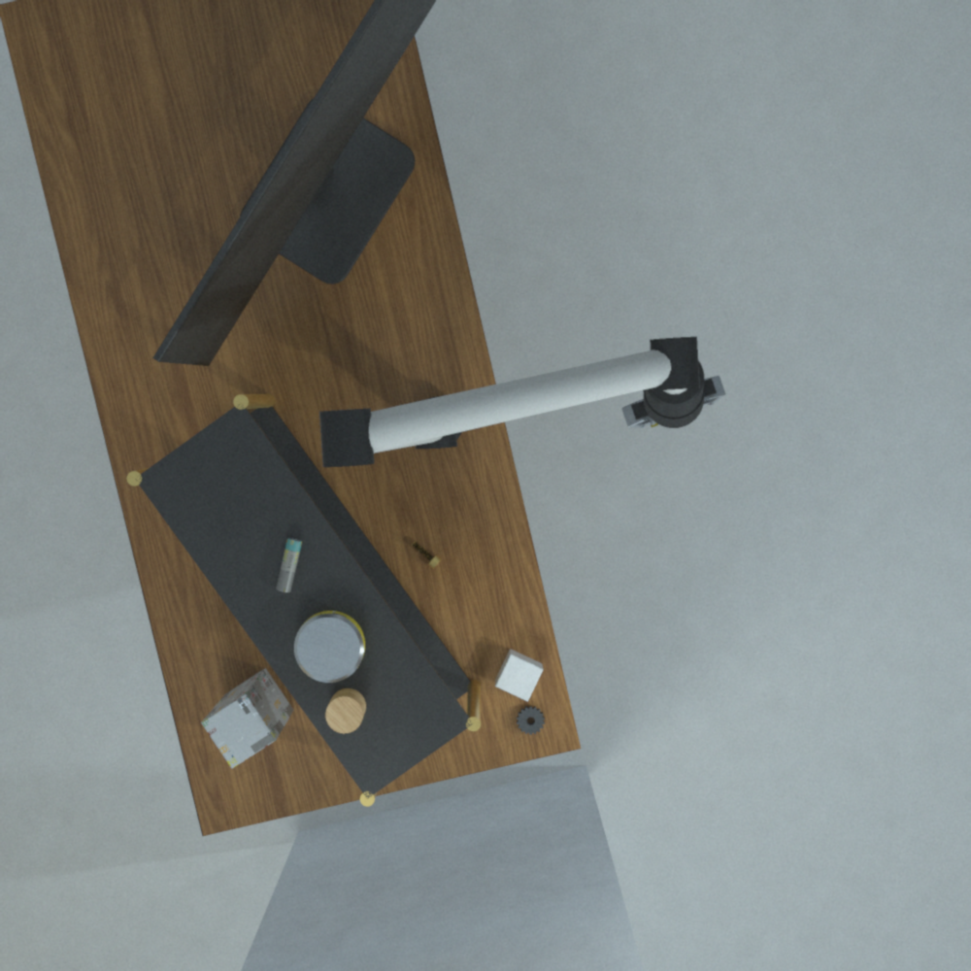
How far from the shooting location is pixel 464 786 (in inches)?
128.31

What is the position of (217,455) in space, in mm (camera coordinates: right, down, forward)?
(-330, -36, 2089)

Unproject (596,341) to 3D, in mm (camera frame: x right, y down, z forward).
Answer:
(210, -273, 3211)

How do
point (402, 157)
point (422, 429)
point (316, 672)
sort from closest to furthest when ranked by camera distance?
point (422, 429), point (316, 672), point (402, 157)

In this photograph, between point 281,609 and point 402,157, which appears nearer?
point 281,609

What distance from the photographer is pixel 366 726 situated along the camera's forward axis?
2108mm

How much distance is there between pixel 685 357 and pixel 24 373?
1.700 m

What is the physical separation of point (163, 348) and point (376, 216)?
0.532 m

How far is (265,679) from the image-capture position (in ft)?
7.657

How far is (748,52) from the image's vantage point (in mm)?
3182

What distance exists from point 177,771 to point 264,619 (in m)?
1.258

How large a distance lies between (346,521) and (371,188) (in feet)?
1.509

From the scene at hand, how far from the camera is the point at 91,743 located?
3252 mm

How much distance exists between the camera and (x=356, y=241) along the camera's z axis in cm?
233.4

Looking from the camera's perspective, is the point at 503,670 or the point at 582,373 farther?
the point at 503,670

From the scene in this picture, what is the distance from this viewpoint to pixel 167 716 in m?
3.250

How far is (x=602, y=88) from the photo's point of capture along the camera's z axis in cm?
318.5
